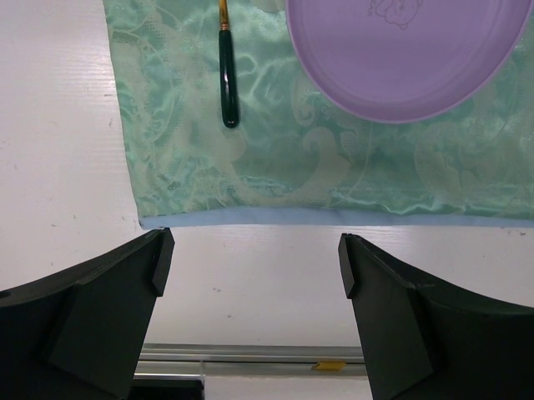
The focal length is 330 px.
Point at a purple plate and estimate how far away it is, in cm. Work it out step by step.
Pixel: (390, 60)
Edge pixels: (301, 61), (504, 61)
Apparent size = 504 - 301 = 203 px
True size ≈ 17.3 cm
Distance from the camera = focal length × true size / apparent size = 330 × 17.3 / 203 = 28.1 cm
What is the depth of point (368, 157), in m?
0.32
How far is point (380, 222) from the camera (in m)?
0.35
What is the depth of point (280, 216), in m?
0.35
